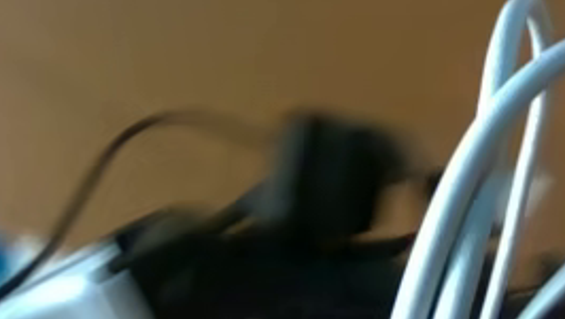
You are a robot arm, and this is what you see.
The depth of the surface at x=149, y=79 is 91.2cm.
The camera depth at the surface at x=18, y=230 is 94.5cm.
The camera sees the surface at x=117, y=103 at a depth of 91.6cm.
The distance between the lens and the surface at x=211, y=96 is 92.5cm.
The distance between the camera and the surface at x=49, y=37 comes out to 89.1cm.
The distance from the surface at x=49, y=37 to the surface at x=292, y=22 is 29.8cm.
